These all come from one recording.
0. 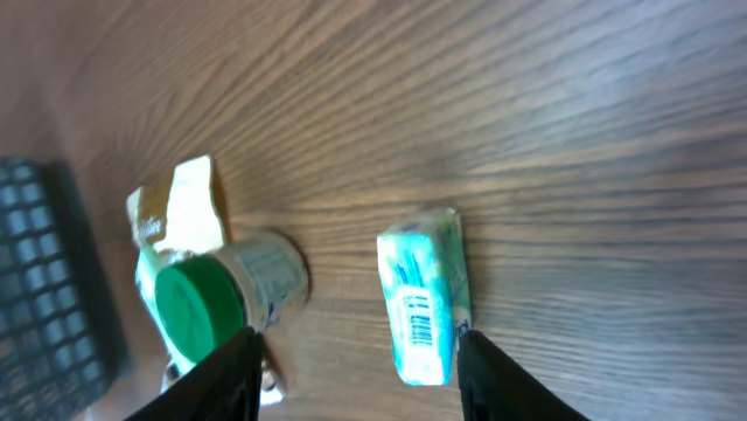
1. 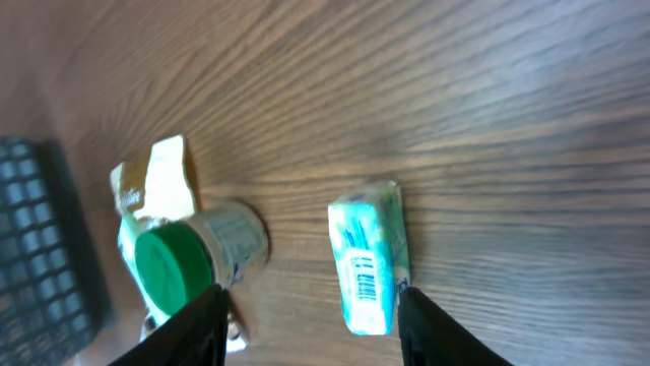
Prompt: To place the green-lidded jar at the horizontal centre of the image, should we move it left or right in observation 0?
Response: right

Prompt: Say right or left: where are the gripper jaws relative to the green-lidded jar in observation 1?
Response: right

